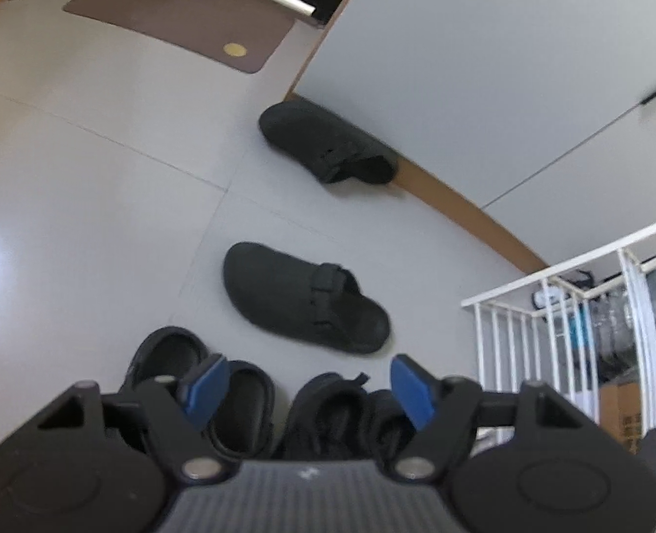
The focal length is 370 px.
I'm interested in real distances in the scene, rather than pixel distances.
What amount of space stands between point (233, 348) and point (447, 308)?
1.509 ft

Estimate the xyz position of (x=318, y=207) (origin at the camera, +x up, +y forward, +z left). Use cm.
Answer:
(11.0, 67.3, 1.7)

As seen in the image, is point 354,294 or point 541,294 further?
point 541,294

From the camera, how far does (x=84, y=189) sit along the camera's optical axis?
0.469 meters

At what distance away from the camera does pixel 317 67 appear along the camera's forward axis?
1.855 ft

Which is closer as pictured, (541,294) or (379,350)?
(379,350)

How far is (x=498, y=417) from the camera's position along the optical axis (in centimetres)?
9.1

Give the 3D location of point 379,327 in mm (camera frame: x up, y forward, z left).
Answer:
(-102, 596, -87)

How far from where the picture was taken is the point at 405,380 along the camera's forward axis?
12.5cm

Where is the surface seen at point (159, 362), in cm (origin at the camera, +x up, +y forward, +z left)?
(-11.8, 39.7, 20.5)

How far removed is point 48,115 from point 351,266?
643 millimetres

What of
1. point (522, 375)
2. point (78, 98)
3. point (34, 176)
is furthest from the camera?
point (522, 375)

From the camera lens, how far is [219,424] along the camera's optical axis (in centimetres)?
40.6

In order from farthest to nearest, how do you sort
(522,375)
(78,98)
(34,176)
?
(522,375)
(78,98)
(34,176)

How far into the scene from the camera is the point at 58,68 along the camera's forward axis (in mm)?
501

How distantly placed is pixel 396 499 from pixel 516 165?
0.737 m

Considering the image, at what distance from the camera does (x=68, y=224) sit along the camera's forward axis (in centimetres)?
44.0

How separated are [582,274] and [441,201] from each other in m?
0.472

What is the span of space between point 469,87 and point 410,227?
1.103 feet

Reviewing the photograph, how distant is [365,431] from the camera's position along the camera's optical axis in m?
0.467

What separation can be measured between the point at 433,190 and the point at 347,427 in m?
0.542

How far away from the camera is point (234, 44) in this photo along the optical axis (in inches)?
29.16

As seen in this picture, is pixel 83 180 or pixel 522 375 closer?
pixel 83 180
